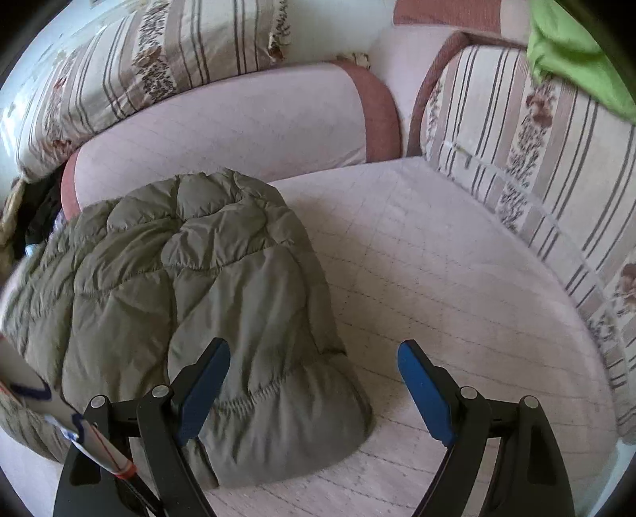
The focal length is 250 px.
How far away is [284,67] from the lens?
0.38 meters

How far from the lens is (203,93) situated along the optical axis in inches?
13.44

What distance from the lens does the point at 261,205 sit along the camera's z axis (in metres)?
0.23

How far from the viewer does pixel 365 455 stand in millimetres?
152

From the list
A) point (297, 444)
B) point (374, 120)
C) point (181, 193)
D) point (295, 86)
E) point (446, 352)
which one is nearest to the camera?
point (297, 444)

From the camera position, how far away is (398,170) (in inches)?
17.26

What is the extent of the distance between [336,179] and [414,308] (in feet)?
0.92

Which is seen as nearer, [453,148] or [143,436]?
[143,436]

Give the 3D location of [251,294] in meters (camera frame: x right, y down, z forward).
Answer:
(-0.041, 0.014, 0.155)

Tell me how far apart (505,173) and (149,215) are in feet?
1.64

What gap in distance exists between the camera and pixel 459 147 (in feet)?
1.17

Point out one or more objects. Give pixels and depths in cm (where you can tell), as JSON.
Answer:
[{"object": "jacket", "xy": [191, 286], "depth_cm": 15.4}, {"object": "green cloth", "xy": [572, 56]}, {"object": "pink backrest", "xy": [239, 127], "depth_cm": 36.8}]

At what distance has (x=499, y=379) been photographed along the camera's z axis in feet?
0.57

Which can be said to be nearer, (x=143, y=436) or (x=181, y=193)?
(x=143, y=436)

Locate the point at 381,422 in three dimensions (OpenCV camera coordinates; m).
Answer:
(0.055, 0.121, 0.169)

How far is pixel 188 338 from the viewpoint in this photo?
0.13 meters

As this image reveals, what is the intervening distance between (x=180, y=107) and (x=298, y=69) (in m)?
0.25

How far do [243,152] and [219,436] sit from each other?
430 millimetres
